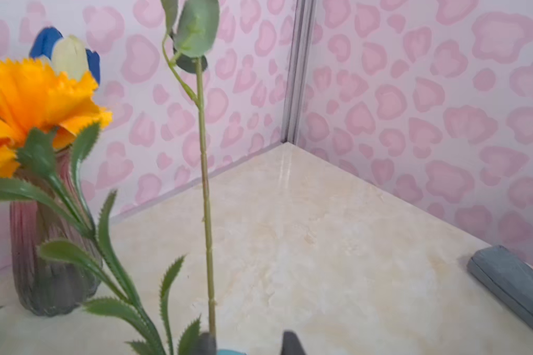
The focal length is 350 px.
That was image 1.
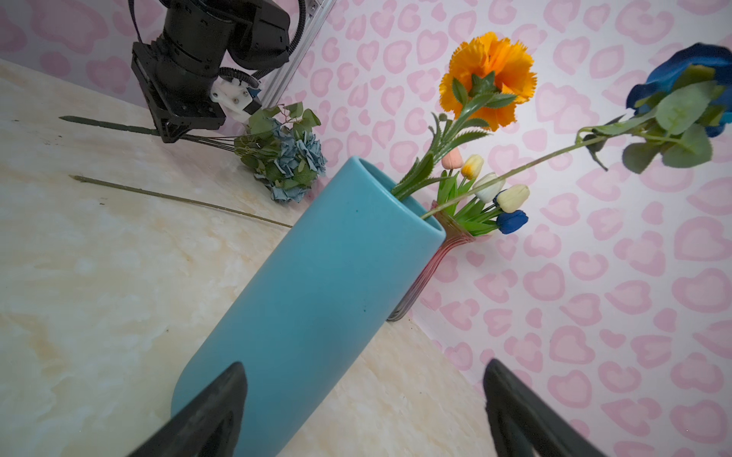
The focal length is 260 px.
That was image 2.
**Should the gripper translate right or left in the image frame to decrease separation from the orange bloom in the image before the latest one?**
left

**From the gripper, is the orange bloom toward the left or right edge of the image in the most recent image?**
right

